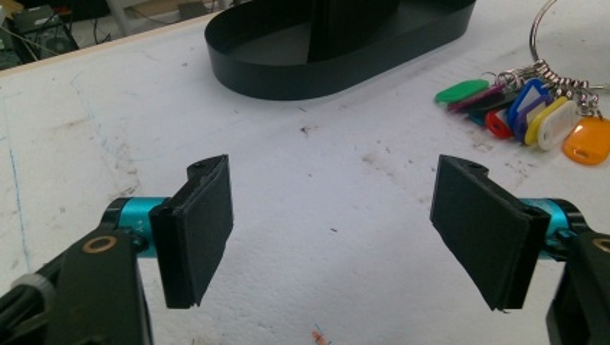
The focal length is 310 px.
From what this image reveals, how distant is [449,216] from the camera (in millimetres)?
96

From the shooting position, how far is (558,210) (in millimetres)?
78

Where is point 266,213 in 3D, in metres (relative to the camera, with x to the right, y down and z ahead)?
(-0.021, 0.022, 0.171)

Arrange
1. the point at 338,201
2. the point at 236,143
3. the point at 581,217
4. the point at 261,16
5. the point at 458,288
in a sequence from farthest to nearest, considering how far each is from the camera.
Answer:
the point at 261,16, the point at 236,143, the point at 338,201, the point at 458,288, the point at 581,217

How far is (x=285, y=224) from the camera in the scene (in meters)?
0.17

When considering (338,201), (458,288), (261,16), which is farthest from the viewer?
(261,16)

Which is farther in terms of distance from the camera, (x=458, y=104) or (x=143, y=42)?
(x=143, y=42)

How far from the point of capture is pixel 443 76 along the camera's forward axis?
0.26m

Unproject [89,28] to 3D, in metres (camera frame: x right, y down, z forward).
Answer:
(-1.395, -0.937, 2.006)

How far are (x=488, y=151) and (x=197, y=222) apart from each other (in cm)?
19.1

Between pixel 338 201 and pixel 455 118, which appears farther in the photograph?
pixel 455 118

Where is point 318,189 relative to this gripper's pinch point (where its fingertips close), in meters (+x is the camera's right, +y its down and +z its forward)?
(-0.002, 0.002, 0.068)

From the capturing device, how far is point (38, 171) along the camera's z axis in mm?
201

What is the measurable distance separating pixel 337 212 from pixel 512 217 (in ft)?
0.34

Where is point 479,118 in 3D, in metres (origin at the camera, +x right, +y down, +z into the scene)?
(0.122, -0.038, 0.217)

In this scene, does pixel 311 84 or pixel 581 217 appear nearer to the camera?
pixel 581 217

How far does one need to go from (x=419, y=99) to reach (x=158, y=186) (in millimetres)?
196

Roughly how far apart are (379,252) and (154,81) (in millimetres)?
244

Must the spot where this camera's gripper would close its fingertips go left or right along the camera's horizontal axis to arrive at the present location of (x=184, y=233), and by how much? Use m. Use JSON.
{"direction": "left", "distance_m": 0.036}

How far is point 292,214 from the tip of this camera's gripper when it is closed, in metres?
0.06

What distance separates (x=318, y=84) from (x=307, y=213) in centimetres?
11.4

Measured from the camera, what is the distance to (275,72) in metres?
0.23

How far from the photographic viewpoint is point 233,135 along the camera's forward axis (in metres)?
0.22

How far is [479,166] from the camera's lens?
0.308 feet

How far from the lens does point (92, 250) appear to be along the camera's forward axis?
0.210 feet

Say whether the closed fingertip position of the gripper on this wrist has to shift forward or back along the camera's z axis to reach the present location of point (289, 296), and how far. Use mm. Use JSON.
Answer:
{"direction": "forward", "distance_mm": 25}
